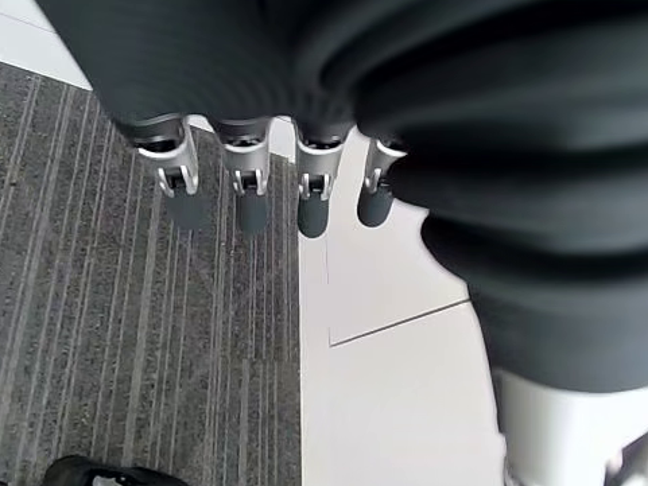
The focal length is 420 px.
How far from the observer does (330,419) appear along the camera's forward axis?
66.2cm

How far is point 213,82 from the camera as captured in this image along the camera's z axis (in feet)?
0.266

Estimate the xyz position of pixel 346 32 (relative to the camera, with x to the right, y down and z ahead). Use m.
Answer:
(0.003, -0.029, 0.062)

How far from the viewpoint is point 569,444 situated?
0.081m

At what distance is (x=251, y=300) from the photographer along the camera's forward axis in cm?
67.5

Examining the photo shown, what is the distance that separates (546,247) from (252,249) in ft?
2.179

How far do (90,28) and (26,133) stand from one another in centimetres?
67.1

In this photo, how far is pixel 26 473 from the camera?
0.458 meters

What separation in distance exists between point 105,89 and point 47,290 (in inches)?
22.14

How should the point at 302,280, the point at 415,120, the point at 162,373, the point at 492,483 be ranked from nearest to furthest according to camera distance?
the point at 415,120
the point at 492,483
the point at 162,373
the point at 302,280

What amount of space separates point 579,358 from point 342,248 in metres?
0.703

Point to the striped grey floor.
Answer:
(80, 345)

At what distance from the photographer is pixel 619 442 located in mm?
80

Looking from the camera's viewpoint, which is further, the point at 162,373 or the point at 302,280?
the point at 302,280

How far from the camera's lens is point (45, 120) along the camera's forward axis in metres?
0.629

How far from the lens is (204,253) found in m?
0.668

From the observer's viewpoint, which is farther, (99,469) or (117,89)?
(99,469)

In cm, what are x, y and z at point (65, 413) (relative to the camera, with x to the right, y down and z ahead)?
(-31.9, 21.1, 49.7)
